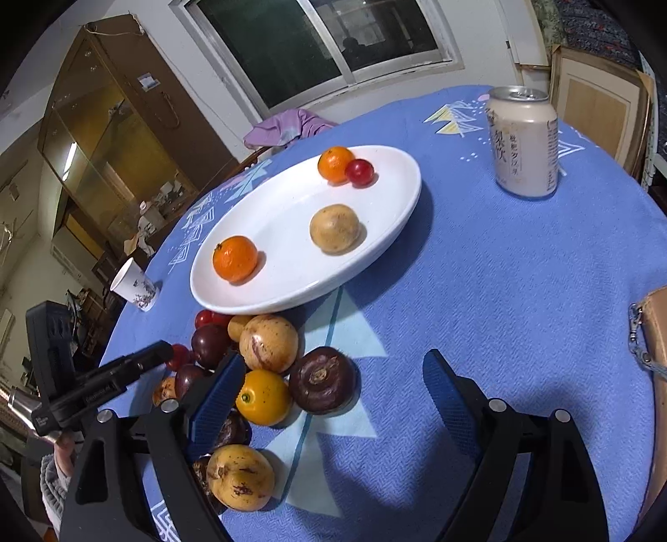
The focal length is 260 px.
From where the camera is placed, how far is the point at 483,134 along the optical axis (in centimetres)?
25.3

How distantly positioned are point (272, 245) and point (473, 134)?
0.30 metres

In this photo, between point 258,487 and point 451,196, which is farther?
point 451,196

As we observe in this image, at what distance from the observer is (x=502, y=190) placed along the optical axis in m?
0.19

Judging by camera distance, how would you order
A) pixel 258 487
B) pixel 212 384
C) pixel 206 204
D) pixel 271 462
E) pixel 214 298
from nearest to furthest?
pixel 212 384 < pixel 258 487 < pixel 271 462 < pixel 214 298 < pixel 206 204

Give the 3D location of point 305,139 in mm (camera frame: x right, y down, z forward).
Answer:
(-66, -322, 505)

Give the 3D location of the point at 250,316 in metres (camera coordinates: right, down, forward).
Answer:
(-0.067, 0.026, 0.196)

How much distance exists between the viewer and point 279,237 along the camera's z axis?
275 millimetres

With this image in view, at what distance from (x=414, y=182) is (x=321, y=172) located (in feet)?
0.47

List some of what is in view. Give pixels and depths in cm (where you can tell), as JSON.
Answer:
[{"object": "drink can", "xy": [523, 140], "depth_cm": 13.0}, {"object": "dark purple fruit", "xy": [323, 382], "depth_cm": 13.8}, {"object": "tan bag", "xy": [657, 334]}, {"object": "plate", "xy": [292, 217], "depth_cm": 29.6}]

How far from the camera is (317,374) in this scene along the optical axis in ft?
0.47

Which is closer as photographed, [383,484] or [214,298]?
[383,484]

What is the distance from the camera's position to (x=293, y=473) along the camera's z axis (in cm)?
12.5

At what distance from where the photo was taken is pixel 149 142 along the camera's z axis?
0.86m

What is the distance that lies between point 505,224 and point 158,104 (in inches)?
57.73

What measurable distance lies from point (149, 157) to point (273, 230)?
55.09 inches

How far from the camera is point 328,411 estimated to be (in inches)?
5.31

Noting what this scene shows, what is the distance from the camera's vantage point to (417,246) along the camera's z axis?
0.20 metres
